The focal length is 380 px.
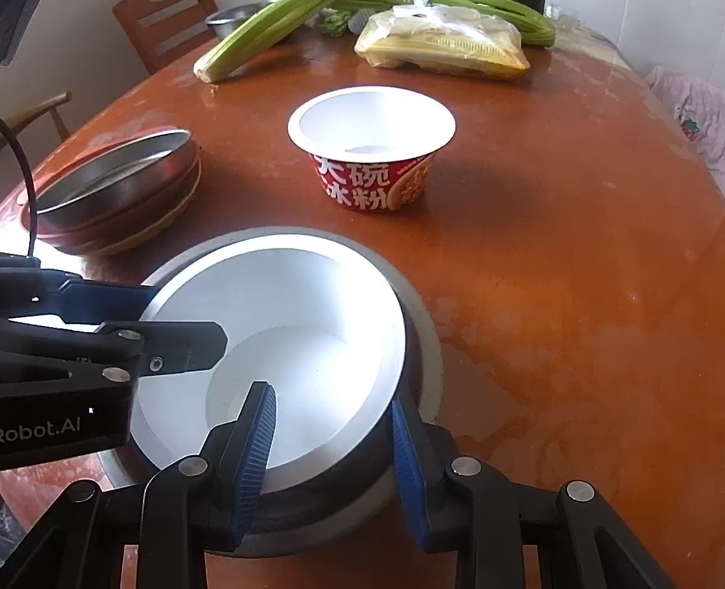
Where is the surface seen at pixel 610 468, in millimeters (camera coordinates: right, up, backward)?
(125, -85, -148)

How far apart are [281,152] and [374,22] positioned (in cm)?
27.3

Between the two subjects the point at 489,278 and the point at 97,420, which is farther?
the point at 489,278

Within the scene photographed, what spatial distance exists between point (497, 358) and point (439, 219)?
0.344 ft

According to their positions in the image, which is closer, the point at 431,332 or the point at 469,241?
the point at 431,332

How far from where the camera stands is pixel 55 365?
63 mm

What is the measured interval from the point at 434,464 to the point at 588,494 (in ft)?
0.124

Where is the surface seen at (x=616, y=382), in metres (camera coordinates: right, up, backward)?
(0.142, -0.048, -0.176)

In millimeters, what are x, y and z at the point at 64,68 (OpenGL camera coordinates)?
(-918, 720, -777)

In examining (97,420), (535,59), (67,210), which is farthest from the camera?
(535,59)

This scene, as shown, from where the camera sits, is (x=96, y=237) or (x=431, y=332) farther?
(x=96, y=237)

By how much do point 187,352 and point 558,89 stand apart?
0.518m

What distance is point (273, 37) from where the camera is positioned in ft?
1.422

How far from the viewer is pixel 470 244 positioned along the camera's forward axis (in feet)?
0.775

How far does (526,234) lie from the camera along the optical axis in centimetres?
24.2

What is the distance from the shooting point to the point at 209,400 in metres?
0.155

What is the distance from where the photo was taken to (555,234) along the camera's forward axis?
0.243m

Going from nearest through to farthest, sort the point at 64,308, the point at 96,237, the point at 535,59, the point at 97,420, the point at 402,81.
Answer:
the point at 97,420 < the point at 64,308 < the point at 96,237 < the point at 402,81 < the point at 535,59

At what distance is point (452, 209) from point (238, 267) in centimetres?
15.9

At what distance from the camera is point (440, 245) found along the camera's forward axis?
0.236 metres

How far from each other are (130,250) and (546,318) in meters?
0.279

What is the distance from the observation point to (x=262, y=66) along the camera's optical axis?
0.454 metres

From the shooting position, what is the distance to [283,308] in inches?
6.74
